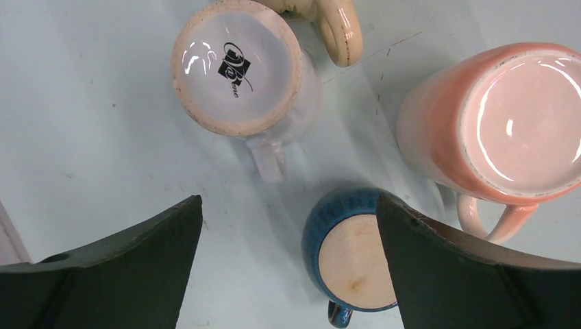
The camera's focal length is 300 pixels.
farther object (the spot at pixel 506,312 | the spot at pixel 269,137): the spot at pixel 269,137
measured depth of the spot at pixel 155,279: 9.6 cm
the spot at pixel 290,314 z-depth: 26.0 cm
